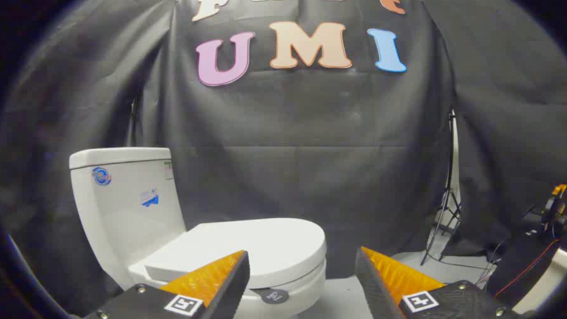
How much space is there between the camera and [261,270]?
0.290 m

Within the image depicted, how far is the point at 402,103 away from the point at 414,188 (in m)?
0.436

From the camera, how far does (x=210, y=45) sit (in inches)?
34.08

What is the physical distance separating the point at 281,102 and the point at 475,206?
1.140 metres

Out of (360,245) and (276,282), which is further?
(360,245)

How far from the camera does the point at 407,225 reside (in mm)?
805

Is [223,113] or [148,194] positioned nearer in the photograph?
[148,194]

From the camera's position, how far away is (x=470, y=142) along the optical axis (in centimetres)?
72.7

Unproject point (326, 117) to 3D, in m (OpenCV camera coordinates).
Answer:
(0.167, -0.195, 0.803)

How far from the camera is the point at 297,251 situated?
0.348m

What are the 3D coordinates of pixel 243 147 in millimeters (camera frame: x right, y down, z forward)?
(-164, -59, 834)

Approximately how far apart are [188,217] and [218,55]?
89.8cm

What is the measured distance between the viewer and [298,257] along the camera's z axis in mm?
323

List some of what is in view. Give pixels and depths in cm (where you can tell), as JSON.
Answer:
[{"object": "light stand", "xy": [449, 192], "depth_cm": 86.5}, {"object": "black cloth wall", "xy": [305, 154], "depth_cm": 80.9}, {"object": "small dark round tag", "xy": [274, 296], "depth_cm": 24.9}, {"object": "tank", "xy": [120, 205]}, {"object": "white toilet", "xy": [198, 243]}]

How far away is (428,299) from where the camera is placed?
0.171ft

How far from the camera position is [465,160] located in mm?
759

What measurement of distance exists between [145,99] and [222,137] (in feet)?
1.542
